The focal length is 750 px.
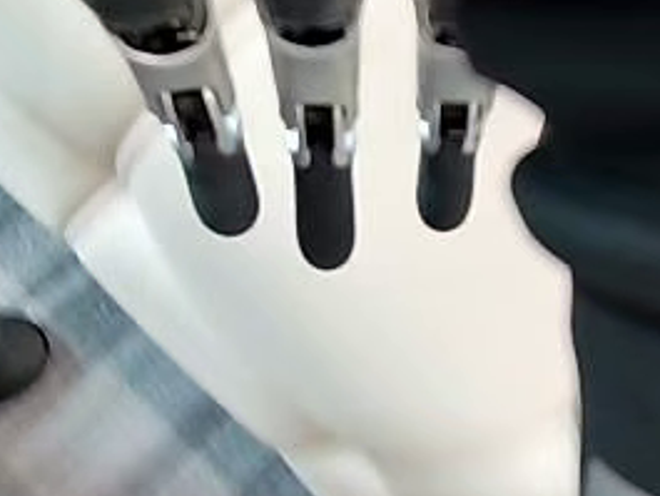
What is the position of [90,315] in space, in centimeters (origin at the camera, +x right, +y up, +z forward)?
(-19.1, -5.6, 63.0)

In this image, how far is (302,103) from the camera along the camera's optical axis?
153mm

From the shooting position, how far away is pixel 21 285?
0.617m

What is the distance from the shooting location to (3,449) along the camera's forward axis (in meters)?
0.582

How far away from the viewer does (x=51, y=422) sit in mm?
598

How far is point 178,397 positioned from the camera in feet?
2.078

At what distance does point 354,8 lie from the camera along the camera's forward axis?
0.104 metres

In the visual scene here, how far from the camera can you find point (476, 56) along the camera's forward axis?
0.213ft

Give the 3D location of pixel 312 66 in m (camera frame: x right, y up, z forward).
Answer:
(-0.002, 0.031, 0.139)

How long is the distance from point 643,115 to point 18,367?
614mm

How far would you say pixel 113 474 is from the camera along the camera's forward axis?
1.969ft

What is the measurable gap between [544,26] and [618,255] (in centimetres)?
1.8

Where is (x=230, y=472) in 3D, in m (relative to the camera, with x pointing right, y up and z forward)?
(-0.085, -0.189, 0.628)

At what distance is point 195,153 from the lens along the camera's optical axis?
0.155m
